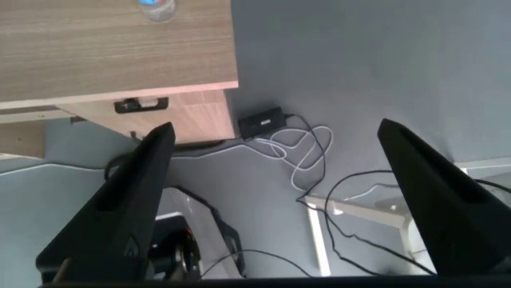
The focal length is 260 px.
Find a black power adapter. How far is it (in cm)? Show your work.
Pixel: (265, 122)
Opposite edges: (239, 131), (285, 116)
Span in pixels = √((285 − 239)² + (131 − 116)²) = 48 px
Actual span ≈ 22.2 cm
Depth = focal length × actual span ÷ span in pixels = 260 × 22.2 ÷ 48 = 120.2 cm
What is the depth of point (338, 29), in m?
1.371
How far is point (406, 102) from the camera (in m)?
1.336
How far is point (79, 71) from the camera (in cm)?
42.9
